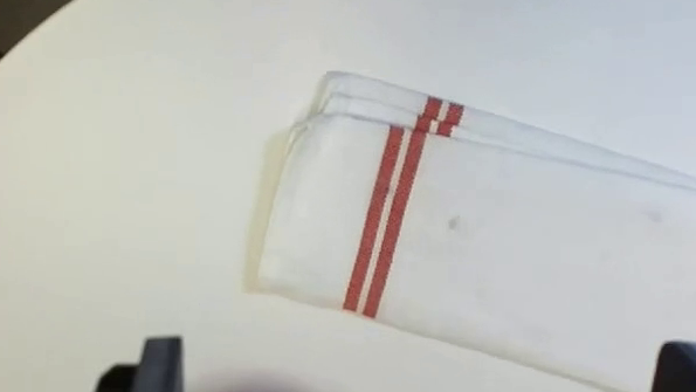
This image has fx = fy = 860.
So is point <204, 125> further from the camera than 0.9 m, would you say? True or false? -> false
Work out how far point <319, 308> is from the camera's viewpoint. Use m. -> 0.631 m
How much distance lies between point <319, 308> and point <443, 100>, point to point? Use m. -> 0.174 m
